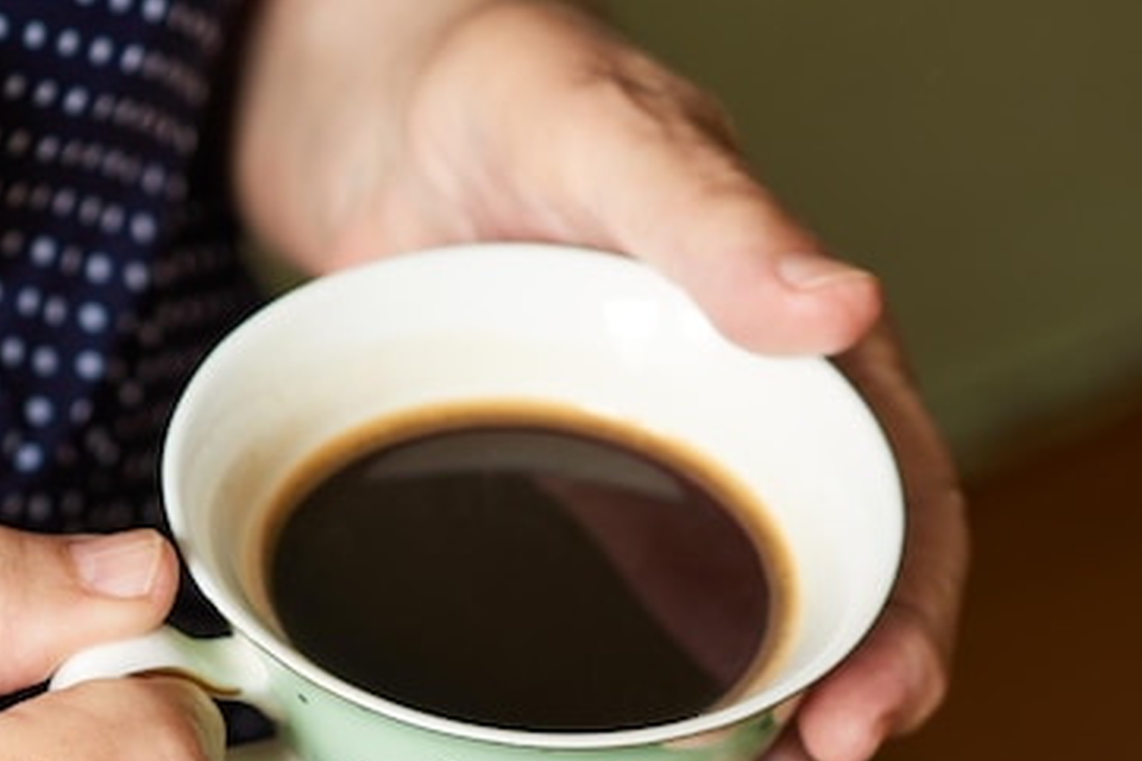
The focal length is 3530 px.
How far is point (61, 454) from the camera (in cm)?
51.1
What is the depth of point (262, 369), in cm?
46.2
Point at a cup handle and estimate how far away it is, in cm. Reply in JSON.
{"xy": [221, 683], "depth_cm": 43.4}
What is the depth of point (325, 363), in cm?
47.3
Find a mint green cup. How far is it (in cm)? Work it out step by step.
Location: (552, 360)
Endpoints: (55, 680), (885, 454)
Apparent span = √((885 − 55)² + (680 − 454)²) = 860 px
Actual span ≈ 11.3 cm
Depth = focal length × actual span / apparent span = 3530 × 11.3 / 860 = 46.4 cm
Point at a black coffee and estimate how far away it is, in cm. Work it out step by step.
Location: (526, 573)
Endpoints: (268, 548), (778, 599)
Apparent span = √((778 − 268)² + (599 − 548)²) = 513 px
Actual span ≈ 6.8 cm
Depth = focal length × actual span / apparent span = 3530 × 6.8 / 513 = 46.8 cm
